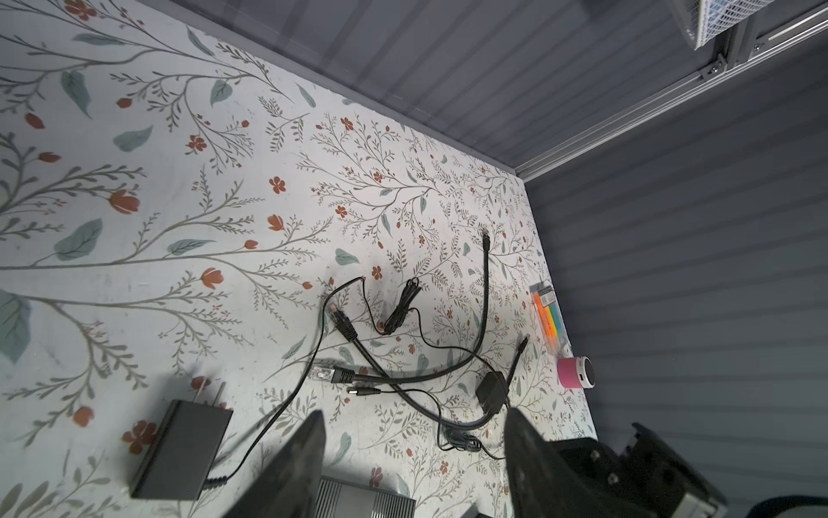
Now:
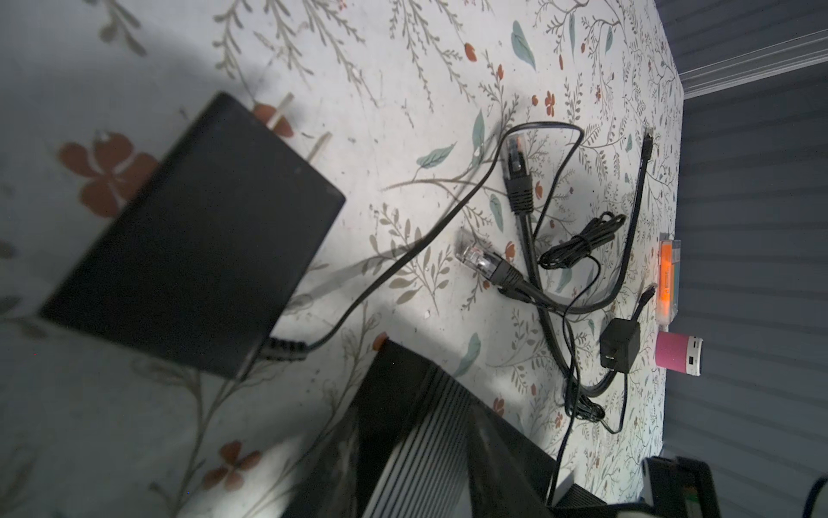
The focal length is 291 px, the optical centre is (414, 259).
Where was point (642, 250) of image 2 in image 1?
[509, 309]
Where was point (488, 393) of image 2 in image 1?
[365, 466]
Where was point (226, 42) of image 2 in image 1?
[177, 362]
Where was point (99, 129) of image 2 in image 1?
[134, 422]
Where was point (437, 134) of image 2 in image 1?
[293, 337]
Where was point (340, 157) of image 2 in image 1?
[236, 379]
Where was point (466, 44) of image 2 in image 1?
[303, 283]
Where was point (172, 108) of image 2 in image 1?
[159, 400]
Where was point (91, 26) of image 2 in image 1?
[130, 387]
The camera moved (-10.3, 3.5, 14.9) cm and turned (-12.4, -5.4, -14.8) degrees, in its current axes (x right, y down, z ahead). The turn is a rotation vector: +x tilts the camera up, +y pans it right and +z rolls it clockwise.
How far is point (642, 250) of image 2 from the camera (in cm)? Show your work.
Match in image 1: (509, 309)
Lens distortion: small
Without the rotation = (509, 309) rotated by (12.4, 5.4, 14.8) degrees = (529, 273)
Disparity in x = 529 − 642 = -113 px
Pixels from centre = 529 − 414 = 115 px
Depth = (focal length × move right − pixels from centre × move ahead) / disparity = (291 × (-10.3) − 115 × 14.9) / (-113) = (-2997.3 − 1713.5) / (-113) = -4710.8 / (-113) = 41.7 cm
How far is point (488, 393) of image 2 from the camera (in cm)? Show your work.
Match in image 1: (365, 466)
Lens distortion: small, but non-square pixels can throw off triangulation
Depth ≈ 17.5 cm
